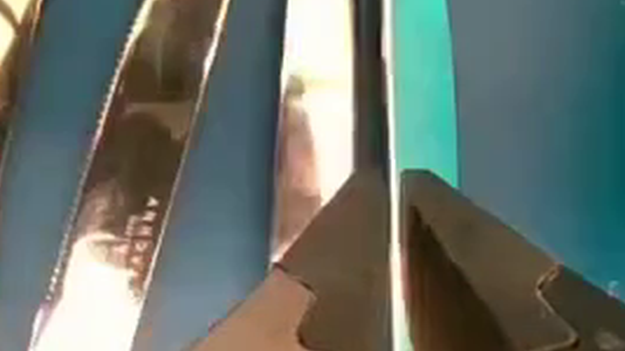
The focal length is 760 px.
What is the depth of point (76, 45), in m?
0.132
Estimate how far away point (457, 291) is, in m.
0.077
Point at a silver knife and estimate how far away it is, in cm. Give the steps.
Pixel: (317, 108)
Edges: (282, 63), (352, 67)
Apparent span = √((352 − 282)² + (67 − 63)²) = 70 px
True span ≈ 1.3 cm
Distance = focal length × true span / apparent span = 760 × 1.3 / 70 = 14.1 cm
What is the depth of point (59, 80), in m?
0.132
